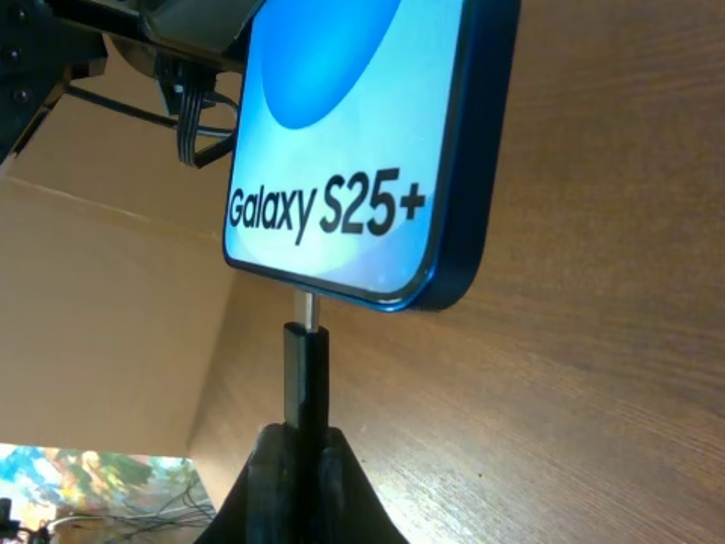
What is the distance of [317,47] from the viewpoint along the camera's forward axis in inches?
3.47

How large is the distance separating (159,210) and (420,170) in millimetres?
807

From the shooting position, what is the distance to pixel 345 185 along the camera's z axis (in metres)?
0.074

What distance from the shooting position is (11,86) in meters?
0.176

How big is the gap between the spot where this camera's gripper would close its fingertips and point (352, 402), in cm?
41.3

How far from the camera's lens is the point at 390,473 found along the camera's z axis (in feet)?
1.402

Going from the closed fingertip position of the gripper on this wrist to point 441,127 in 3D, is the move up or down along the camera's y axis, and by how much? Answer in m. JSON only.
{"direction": "up", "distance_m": 0.052}

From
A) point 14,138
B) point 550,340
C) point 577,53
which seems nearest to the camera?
point 14,138

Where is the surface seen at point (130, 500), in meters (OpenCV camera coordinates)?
(-1.194, 1.181, 2.407)

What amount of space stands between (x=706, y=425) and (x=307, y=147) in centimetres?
26.8

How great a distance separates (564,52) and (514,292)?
0.188 metres

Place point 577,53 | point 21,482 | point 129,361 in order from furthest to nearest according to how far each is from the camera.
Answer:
point 21,482, point 129,361, point 577,53

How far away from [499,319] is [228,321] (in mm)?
568

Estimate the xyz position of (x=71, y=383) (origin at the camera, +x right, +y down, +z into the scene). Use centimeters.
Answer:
(-48.1, 18.4, 76.5)

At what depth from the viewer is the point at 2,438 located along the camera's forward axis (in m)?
0.731

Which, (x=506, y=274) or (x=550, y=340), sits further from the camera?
(x=506, y=274)

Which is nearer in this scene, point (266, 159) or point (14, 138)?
point (266, 159)

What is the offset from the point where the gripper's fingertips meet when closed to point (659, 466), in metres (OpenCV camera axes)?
(0.164, 0.067, 0.176)

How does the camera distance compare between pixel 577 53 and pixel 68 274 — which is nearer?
pixel 577 53

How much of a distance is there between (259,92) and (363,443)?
0.413m

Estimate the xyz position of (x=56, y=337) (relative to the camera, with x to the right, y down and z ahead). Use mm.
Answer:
(-493, 106, 742)

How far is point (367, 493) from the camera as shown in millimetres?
67

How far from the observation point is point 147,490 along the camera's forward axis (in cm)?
243.4

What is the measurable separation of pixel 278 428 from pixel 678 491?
259 millimetres

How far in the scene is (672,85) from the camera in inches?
12.39

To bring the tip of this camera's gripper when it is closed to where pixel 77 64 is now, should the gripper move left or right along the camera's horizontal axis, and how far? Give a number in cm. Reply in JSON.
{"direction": "left", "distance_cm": 10.6}

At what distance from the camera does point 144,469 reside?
2411 mm
